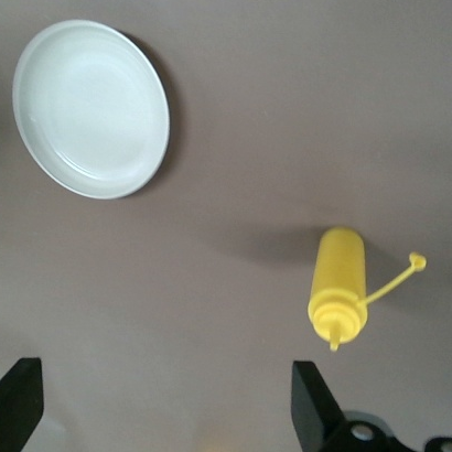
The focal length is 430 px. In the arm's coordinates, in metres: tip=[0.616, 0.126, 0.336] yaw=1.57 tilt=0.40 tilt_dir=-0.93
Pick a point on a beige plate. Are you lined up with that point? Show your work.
Beige plate: at (90, 108)
Spot straight below the gripper: (285, 167)
Offset right in the image ≈ -0.230 m
Offset up in the image ≈ 0.058 m
Image right, in the arm's axes = (cos(yaw), sin(yaw)) = (cos(1.57), sin(1.57)) = (0.001, 1.000)
Image up, in the arm's axes = (-sin(yaw), cos(yaw)) = (-1.000, 0.001)
Move = offset right × image right + offset up × image up = -0.230 × (0.001, 1.000) + 0.058 × (-1.000, 0.001) = (-0.058, -0.230) m
Goal = tip + move = (0.616, 0.126) + (-0.058, -0.230) = (0.558, -0.104) m
Distance to move = √((-0.058)² + (-0.230)²) = 0.237 m
Lined up (within 0.02 m)? 0.237 ≥ 0.02, so no
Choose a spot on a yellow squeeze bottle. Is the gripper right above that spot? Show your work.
Yellow squeeze bottle: at (337, 281)
Spot straight below the gripper: (285, 167)
Offset right in the image ≈ 0.063 m
Offset up in the image ≈ -0.068 m
Image right, in the arm's axes = (cos(yaw), sin(yaw)) = (cos(1.57), sin(1.57)) = (0.001, 1.000)
Image up, in the arm's axes = (-sin(yaw), cos(yaw)) = (-1.000, 0.001)
Move = offset right × image right + offset up × image up = 0.063 × (0.001, 1.000) + (-0.068) × (-1.000, 0.001) = (0.068, 0.063) m
Goal = tip + move = (0.616, 0.126) + (0.068, 0.063) = (0.684, 0.189) m
Distance to move = √(0.068² + 0.063²) = 0.093 m
Lined up (within 0.02 m)? 0.093 ≥ 0.02, so no
